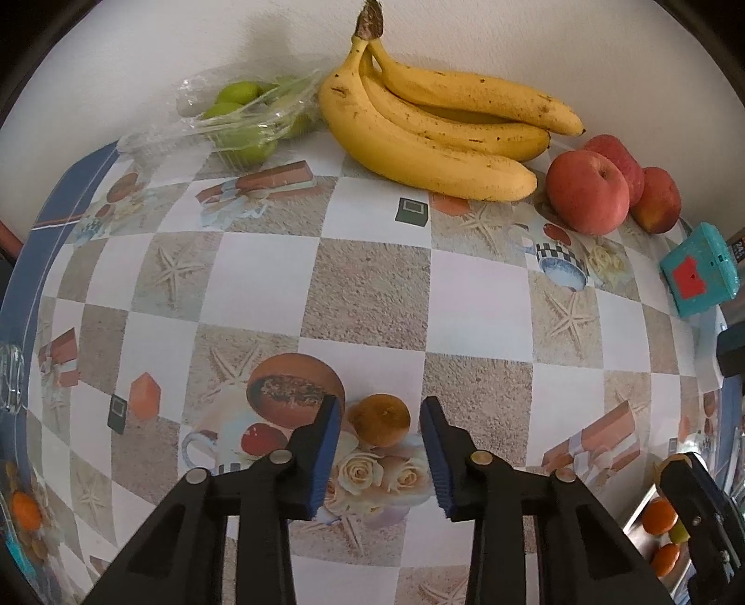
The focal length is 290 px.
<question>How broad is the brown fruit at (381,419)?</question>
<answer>26 millimetres</answer>
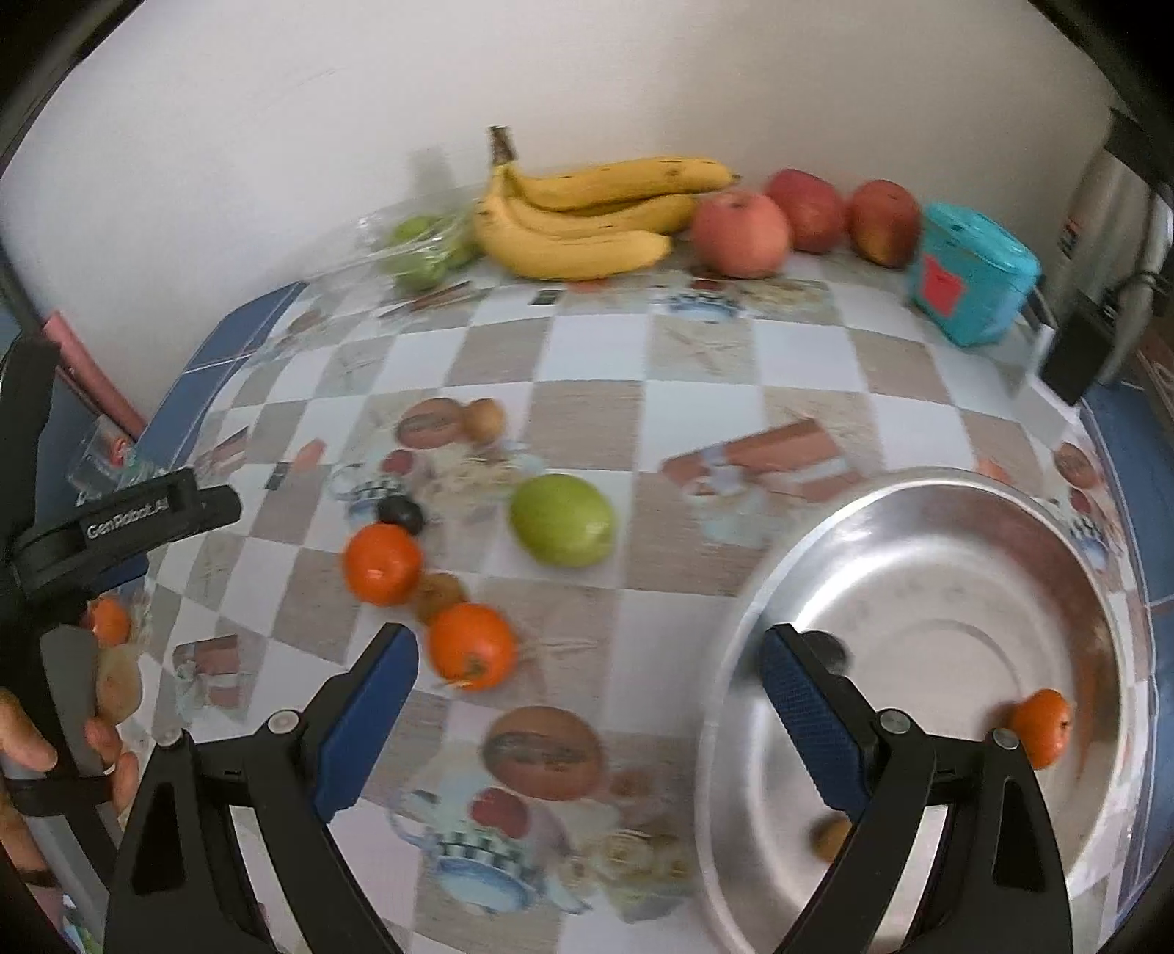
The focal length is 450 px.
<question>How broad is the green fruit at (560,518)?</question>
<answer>44 millimetres</answer>
